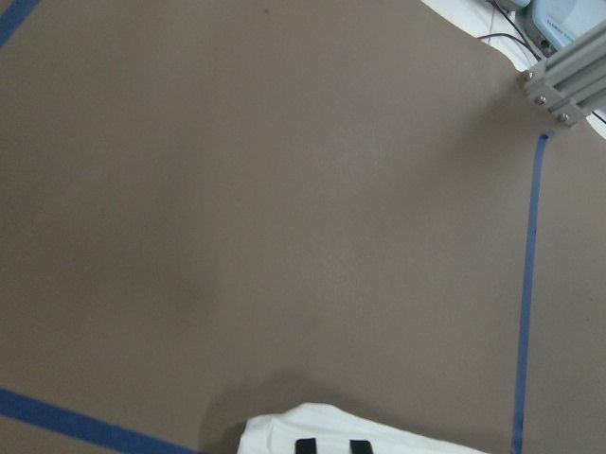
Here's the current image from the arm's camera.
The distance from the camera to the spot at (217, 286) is 249 mm.
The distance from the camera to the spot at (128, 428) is 210 mm.
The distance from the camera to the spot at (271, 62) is 311 mm.
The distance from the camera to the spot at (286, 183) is 288 mm.
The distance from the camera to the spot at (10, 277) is 208 mm.
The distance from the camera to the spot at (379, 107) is 343 mm.
